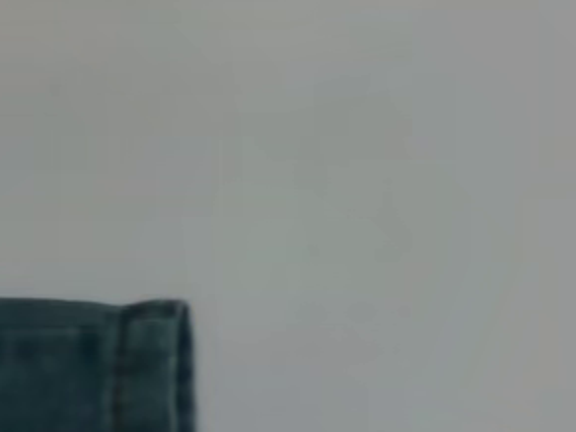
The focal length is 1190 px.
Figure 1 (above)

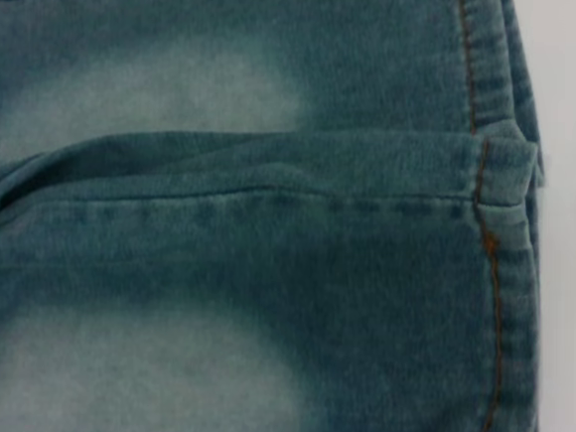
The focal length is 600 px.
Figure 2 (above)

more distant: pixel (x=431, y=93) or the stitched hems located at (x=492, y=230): pixel (x=431, y=93)
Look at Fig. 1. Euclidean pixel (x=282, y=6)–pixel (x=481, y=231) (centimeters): 12.4
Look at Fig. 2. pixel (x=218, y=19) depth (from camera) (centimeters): 30.4
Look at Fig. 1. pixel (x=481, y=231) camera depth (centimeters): 36.4
